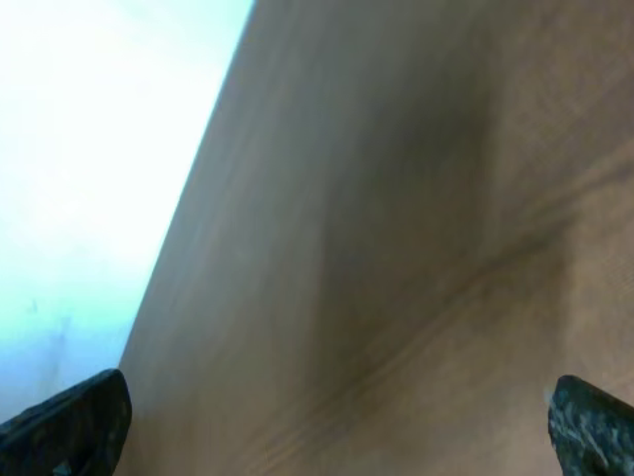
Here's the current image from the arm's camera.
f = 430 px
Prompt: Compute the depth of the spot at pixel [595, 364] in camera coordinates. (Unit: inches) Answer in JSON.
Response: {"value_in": 7.7}

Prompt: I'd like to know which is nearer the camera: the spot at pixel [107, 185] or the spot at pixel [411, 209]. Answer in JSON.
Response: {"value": "spot at pixel [411, 209]"}

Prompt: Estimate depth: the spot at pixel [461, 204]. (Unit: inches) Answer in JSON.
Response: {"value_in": 10.2}

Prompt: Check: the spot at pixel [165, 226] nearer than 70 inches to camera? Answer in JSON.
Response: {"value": true}

